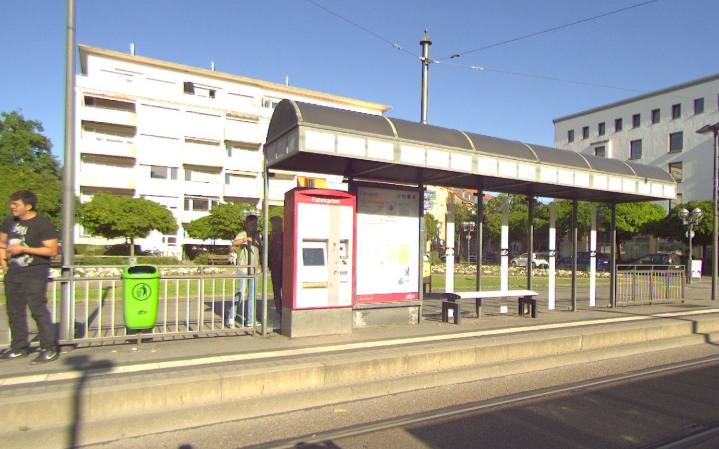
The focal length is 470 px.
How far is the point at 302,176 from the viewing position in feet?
22.6

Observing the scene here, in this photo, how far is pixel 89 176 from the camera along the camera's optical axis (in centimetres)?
4313

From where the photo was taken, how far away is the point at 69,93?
18.5 feet

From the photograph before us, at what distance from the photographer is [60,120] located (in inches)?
222

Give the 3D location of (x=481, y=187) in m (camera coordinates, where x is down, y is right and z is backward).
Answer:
(-0.64, 2.22, -8.49)

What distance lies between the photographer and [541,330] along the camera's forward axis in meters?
6.43

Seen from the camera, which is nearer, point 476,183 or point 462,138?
point 462,138

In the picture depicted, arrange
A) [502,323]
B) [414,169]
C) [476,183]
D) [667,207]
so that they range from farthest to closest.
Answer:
1. [667,207]
2. [476,183]
3. [414,169]
4. [502,323]

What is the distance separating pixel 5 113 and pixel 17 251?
7700cm

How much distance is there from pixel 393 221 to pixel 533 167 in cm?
233

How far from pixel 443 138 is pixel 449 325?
8.73ft

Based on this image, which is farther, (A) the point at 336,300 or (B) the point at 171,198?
(B) the point at 171,198

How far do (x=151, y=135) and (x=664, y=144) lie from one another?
168 ft

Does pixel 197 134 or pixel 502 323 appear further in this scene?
pixel 197 134

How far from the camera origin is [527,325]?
22.5 feet

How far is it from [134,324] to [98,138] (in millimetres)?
43699

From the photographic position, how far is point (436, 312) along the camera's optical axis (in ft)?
28.1

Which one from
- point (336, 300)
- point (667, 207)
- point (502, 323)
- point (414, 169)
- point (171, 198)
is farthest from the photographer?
point (171, 198)

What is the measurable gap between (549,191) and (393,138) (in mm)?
4769

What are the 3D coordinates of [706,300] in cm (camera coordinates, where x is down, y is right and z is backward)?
(181, 871, -1129)

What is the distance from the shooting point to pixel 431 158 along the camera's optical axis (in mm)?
6332

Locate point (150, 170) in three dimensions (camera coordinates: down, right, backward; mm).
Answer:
(-5410, -21932, -51525)

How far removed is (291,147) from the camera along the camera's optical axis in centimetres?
556
